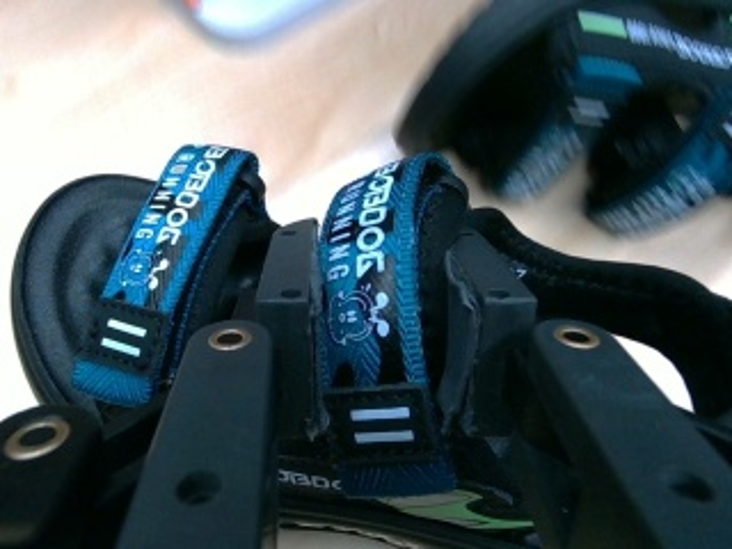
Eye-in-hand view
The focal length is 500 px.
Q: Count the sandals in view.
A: Two sandals
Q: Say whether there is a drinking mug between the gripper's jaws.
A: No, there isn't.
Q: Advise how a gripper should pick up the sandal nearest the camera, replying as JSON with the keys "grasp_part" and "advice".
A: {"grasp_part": "a strap across the top", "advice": "Close the jaws firmly around the strap and lift slowly so that the sandal doesn't swing or slip."}
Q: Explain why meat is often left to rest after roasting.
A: Resting lets the juices settle back through the meat, so less is lost when it is carved.
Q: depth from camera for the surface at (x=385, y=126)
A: It's about 23.4 centimetres away.
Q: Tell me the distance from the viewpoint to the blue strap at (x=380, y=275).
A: Estimated at 8.3 centimetres.
